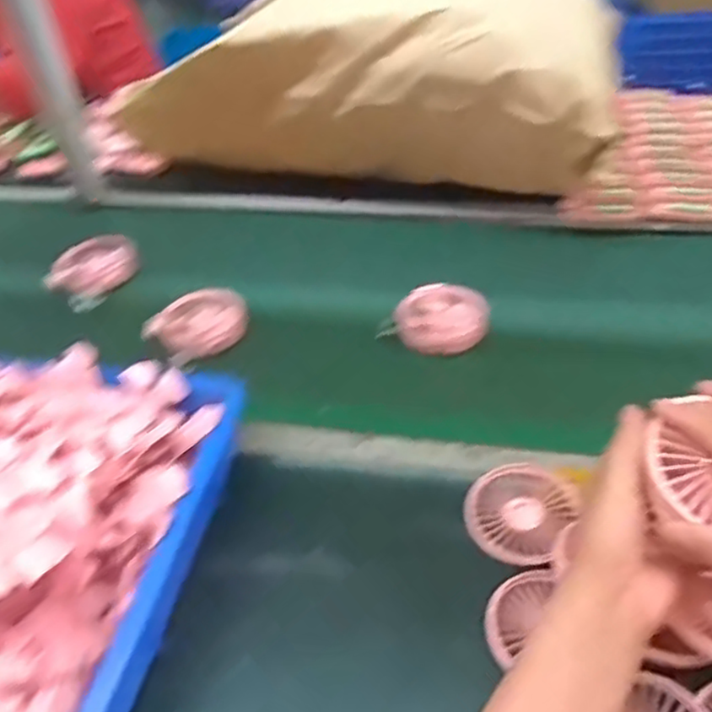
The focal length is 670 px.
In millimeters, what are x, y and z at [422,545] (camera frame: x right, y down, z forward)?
(54, 154, 544)

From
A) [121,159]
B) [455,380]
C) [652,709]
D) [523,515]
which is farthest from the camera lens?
[121,159]

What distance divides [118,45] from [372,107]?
750 millimetres

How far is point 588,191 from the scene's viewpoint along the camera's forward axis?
0.864m

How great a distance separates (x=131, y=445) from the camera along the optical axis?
1.759 ft

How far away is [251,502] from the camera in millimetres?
549

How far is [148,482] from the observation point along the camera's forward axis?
51.7cm

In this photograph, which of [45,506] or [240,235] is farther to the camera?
[240,235]

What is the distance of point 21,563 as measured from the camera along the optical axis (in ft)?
1.332

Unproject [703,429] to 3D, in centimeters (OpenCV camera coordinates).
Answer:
(20.0, 4.3, 38.6)

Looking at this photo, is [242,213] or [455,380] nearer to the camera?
[455,380]

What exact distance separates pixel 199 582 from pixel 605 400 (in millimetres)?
411

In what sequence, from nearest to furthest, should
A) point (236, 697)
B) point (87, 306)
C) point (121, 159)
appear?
point (236, 697)
point (87, 306)
point (121, 159)

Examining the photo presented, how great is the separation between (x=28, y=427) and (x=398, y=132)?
620 millimetres

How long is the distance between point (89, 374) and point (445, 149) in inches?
22.24

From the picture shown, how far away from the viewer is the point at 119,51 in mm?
1365

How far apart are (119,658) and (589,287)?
0.669m

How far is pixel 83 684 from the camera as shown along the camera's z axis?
0.420 meters

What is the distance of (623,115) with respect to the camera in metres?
1.077

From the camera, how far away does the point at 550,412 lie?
662 mm

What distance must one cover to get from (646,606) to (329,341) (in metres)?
0.450

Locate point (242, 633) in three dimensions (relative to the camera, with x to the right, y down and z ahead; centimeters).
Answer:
(-8.6, 21.1, 50.9)

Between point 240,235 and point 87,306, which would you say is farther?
point 240,235
